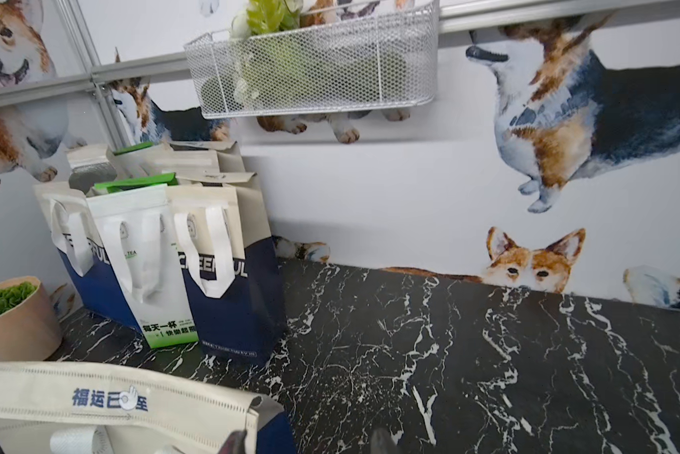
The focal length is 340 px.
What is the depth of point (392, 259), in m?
0.730
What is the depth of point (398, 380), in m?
0.489
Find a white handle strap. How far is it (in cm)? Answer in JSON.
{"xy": [80, 444], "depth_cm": 21.7}
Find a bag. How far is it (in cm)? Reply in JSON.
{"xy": [131, 214], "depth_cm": 49.9}
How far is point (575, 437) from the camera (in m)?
0.394
